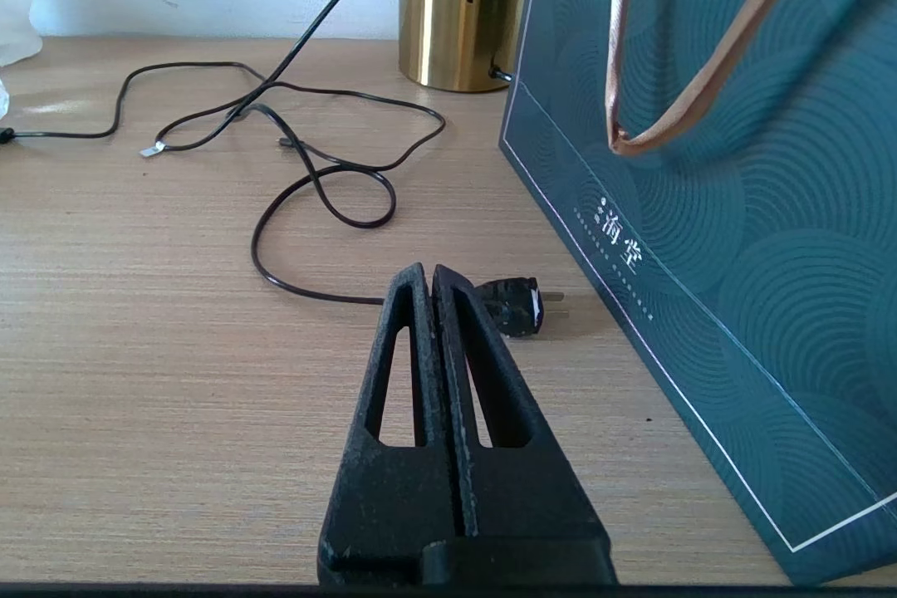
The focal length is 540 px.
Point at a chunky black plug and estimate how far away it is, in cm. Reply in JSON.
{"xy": [516, 306], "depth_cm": 28.1}
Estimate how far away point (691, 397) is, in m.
0.24
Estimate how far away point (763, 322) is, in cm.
19.7
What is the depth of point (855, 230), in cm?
15.7
